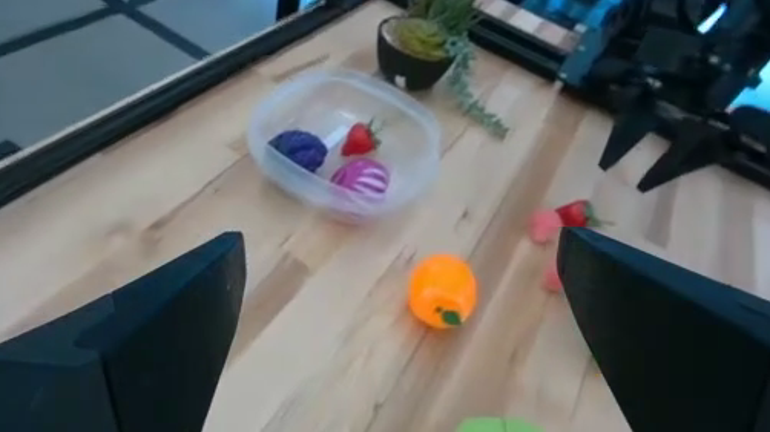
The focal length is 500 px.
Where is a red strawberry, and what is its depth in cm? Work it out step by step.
Location: (575, 213)
Edge pixels: (556, 212), (594, 212)
Apparent span = 594 - 556 = 38 px
Physical span ≈ 3.5 cm
Depth = focal length × physical span / apparent span = 500 × 3.5 / 38 = 46.1 cm
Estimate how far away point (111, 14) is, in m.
2.039
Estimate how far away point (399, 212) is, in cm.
47.5
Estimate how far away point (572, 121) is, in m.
0.647
